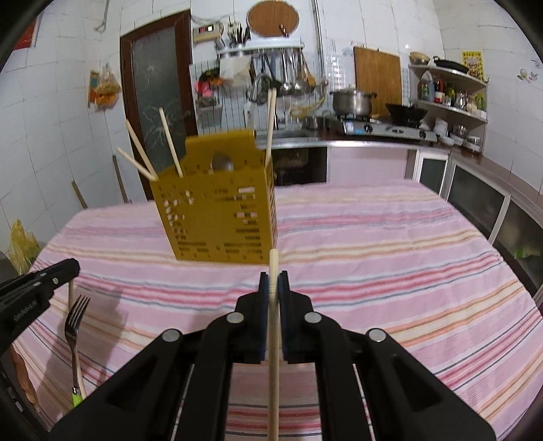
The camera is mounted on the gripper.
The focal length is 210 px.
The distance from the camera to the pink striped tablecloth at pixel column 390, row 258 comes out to 25.0 cm.
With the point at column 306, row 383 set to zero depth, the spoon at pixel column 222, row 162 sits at 13.2 cm.
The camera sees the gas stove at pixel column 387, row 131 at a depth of 96.3 cm.
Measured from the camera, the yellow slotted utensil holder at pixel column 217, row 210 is 24.0 cm away.
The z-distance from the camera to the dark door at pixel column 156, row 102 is 124.1 cm.
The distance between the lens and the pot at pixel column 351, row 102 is 97.7 cm.
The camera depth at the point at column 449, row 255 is 22.5 cm.
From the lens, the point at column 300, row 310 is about 8.1 cm away.
